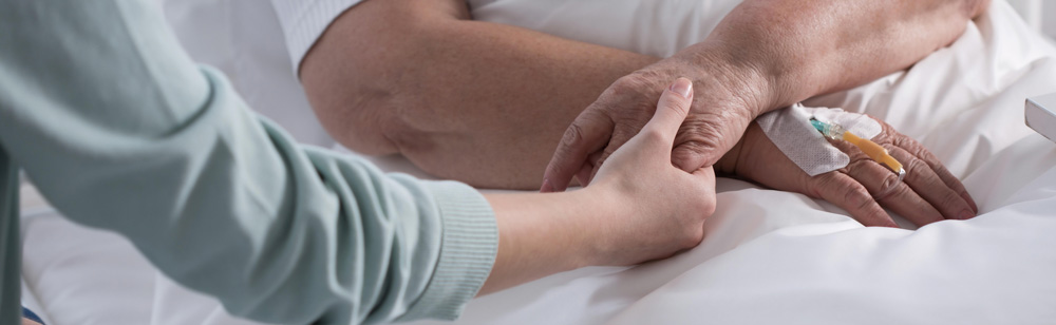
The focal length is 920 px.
Question: Find the distance between the surface at (946, 140) and the camera. [metres] No need to be exact.
Answer: 0.62 m

Question: The surface at (86, 113) further away than the surface at (854, 193)? Write 1 for yes and 0 for no.
Answer: 0

Question: Taking depth into account, what's the distance between the surface at (86, 113) and the medical tape on hand at (812, 140)? [metres] No need to be exact.
Answer: 0.44 m

